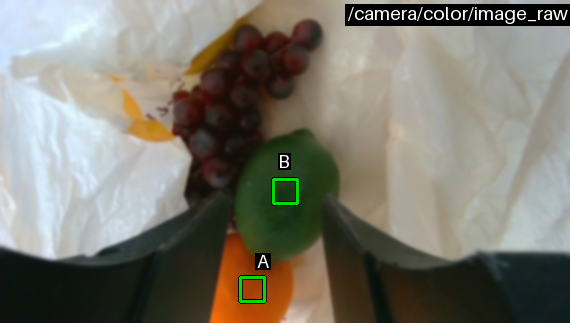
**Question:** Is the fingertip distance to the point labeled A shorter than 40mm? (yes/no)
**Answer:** No.

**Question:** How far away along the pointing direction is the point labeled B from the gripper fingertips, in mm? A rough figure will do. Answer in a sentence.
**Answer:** Along where the gripper points, the separation between its tips and the point labeled B is 16mm.

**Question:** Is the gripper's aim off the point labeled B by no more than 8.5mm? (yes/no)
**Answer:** No.

